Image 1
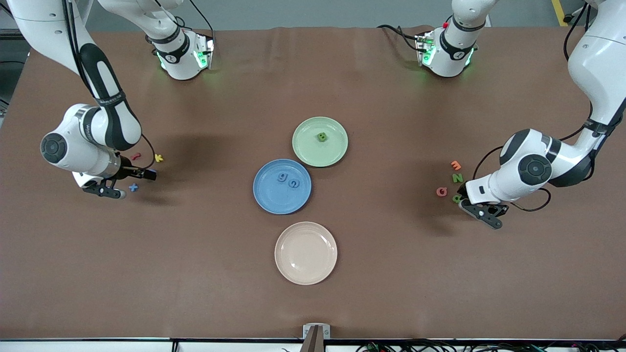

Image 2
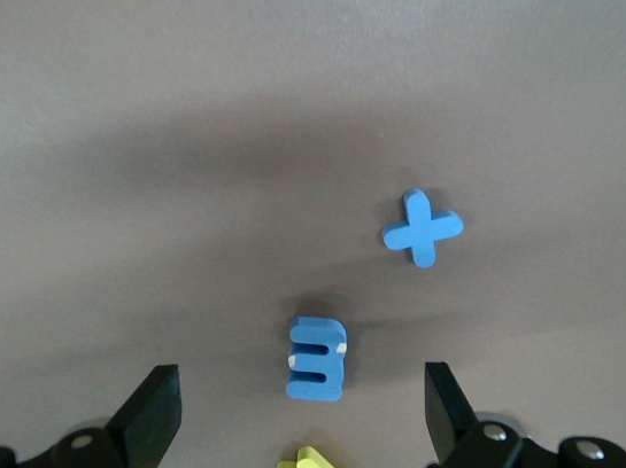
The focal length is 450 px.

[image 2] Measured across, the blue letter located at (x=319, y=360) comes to 2.4 cm.
